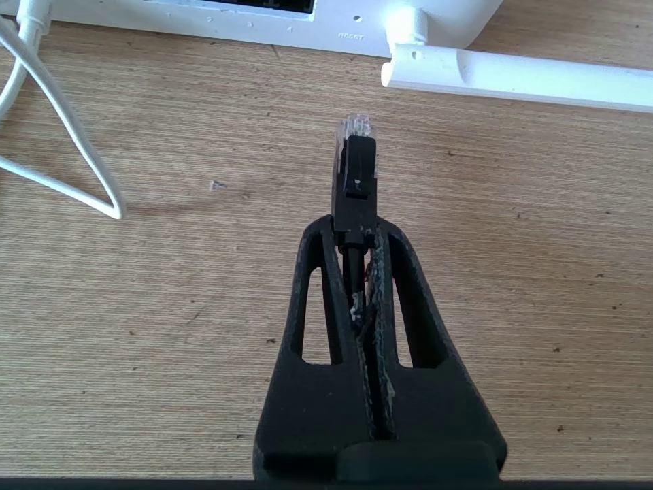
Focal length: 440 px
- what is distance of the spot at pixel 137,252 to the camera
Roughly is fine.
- 14 cm
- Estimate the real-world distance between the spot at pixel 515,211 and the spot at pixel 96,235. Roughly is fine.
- 15 cm
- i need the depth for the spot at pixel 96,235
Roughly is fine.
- 14 cm
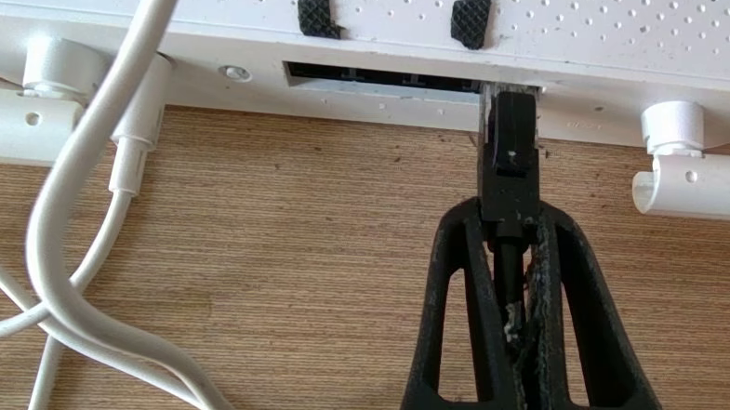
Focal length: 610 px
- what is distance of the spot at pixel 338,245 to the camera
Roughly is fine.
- 15 cm
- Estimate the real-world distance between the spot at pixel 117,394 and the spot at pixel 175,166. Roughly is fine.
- 5 cm
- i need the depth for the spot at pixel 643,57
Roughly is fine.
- 12 cm
